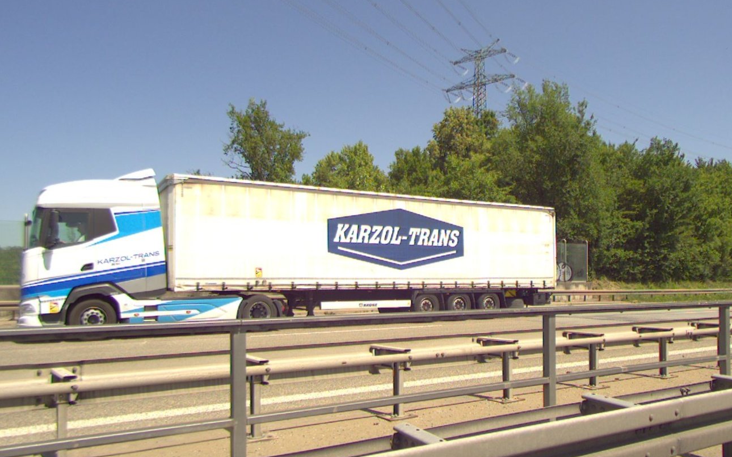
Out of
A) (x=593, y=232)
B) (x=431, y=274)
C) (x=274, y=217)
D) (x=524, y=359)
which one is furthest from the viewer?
(x=593, y=232)

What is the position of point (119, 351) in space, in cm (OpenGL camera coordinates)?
(-444, -213, -1014)

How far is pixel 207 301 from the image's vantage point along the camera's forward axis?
1444cm

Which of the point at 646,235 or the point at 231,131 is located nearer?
the point at 646,235

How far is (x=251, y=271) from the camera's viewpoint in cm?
1507

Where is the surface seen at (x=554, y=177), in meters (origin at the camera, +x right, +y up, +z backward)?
(14.08, 3.64, -41.59)

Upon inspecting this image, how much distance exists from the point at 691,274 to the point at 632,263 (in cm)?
901

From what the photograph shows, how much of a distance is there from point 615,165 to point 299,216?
36697mm

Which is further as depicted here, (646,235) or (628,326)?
(646,235)

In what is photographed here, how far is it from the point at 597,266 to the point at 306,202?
32.5 m

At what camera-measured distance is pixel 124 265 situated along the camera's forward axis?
13629 mm

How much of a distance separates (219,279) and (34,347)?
4.75 meters

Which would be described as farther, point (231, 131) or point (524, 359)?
point (231, 131)

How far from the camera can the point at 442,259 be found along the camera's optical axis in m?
18.1

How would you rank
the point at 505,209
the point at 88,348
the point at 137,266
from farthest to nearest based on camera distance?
the point at 505,209 > the point at 137,266 > the point at 88,348

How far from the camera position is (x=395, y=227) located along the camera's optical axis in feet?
57.1

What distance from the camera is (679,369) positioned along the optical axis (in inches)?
265

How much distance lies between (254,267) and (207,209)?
1.89m

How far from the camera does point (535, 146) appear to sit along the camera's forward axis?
36.9 m

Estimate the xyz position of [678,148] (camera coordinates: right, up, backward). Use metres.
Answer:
(28.38, 6.98, -50.09)

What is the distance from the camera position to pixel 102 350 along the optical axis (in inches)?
400

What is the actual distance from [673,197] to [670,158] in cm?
1104

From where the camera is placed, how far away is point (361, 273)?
16707 millimetres
